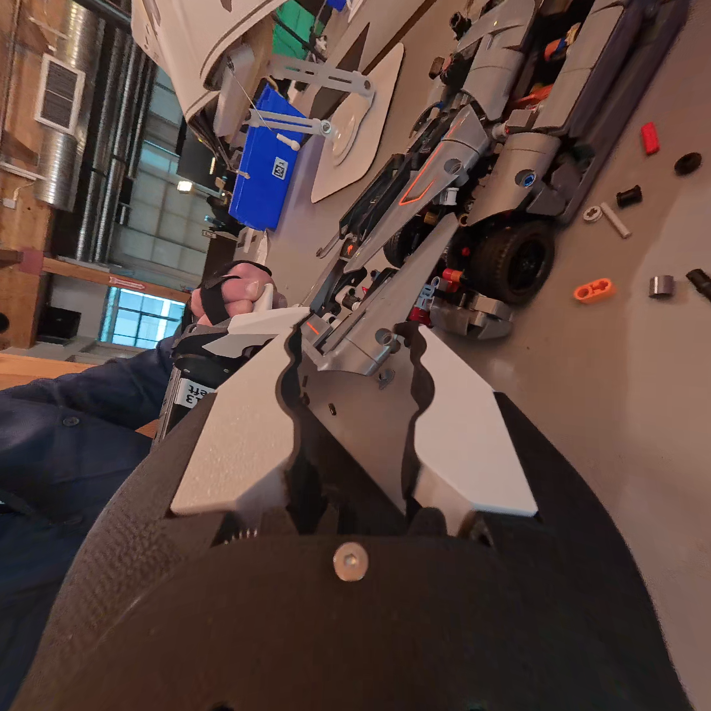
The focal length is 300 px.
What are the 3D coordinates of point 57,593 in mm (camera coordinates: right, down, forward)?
(-233, 186, 233)

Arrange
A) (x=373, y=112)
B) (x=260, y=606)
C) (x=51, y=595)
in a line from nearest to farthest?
(x=260, y=606) → (x=51, y=595) → (x=373, y=112)

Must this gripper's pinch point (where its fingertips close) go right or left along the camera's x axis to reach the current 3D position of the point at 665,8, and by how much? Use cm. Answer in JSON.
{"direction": "right", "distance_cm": 14.1}

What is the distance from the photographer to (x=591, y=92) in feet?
0.436

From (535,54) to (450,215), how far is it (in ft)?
0.372

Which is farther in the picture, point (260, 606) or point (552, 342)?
point (552, 342)

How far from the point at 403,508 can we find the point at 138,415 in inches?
15.41

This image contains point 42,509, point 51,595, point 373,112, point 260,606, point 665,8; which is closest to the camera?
point 260,606

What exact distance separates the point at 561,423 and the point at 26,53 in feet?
20.859

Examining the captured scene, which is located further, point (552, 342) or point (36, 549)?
point (36, 549)

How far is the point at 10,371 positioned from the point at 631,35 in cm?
112.9

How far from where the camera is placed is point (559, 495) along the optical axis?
0.064 metres

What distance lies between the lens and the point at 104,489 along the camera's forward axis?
301 mm

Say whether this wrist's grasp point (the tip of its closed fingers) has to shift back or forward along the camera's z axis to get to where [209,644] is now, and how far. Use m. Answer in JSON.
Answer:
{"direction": "back", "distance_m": 0.112}

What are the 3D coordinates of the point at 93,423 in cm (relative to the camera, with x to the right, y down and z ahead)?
(-30.6, 7.9, 34.8)

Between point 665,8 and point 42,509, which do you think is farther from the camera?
point 42,509

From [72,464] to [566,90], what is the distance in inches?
18.60

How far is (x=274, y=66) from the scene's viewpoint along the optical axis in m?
0.339

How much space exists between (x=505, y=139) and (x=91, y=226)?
655.6cm

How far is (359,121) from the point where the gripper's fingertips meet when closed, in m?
0.423

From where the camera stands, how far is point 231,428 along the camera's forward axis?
7.8cm

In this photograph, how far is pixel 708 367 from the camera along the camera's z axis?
0.116 m

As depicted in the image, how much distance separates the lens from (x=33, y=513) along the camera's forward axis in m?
0.254

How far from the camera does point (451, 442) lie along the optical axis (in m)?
0.075

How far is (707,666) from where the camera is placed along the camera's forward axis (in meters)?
0.103

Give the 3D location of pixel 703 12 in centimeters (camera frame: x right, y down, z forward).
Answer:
(16.0, -15.8, 13.7)

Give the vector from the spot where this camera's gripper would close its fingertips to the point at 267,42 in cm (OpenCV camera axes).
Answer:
(-8.2, -27.7, 12.6)
